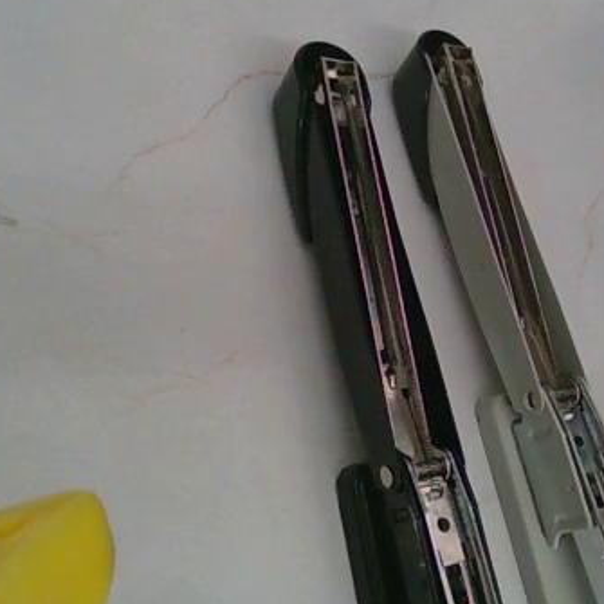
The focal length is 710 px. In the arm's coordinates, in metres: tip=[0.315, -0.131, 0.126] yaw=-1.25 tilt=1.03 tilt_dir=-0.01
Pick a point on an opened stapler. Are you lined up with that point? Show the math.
Opened stapler: pixel (500, 255)
Where the gripper would land if it went straight down: (185, 583)
Gap right in the picture ≈ 0.086 m
Gap up in the picture ≈ 0.103 m
Picture right, in the arm's axes = (cos(yaw), sin(yaw)) = (cos(-1.25), sin(-1.25)) = (0.315, -0.949)
Picture up, in the arm's axes = (-sin(yaw), cos(yaw)) = (0.949, 0.315)
Move = gap right * picture right + gap up * picture up = 0.086 * (0.315, -0.949) + 0.103 * (0.949, 0.315) = (0.125, -0.049) m
Goal = tip + move = (0.315, -0.131) + (0.125, -0.049) = (0.440, -0.180) m
Distance to move = sqrt(0.125^2 + (-0.049)^2) = 0.134 m
Lined up (within 0.02 m)? 0.134 >= 0.02, so no
